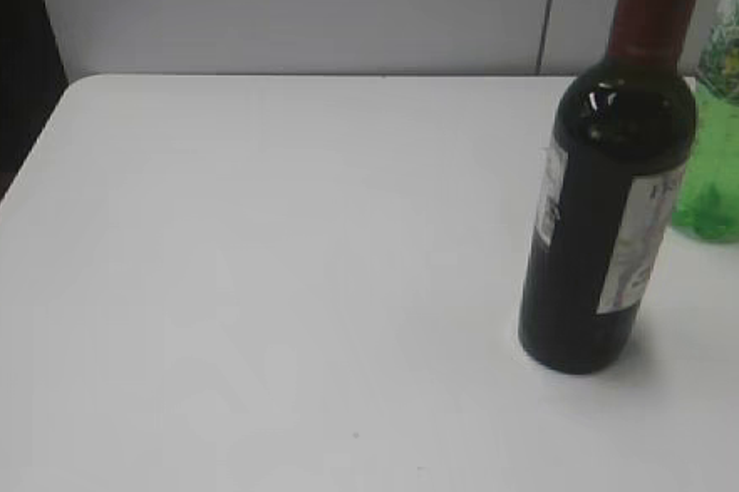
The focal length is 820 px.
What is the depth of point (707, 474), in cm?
38.6
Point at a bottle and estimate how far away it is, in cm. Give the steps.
Position in the image: (622, 134)
Opposite edges: (548, 156), (677, 191)
Size in pixels = sqrt((677 - 548)^2 + (191 - 156)^2) = 134 px
Actual size: about 5.6 cm
Depth = focal length * actual size / size in pixels = 820 * 5.6 / 134 = 34.3 cm
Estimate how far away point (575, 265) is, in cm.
38.2
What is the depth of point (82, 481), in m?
0.40
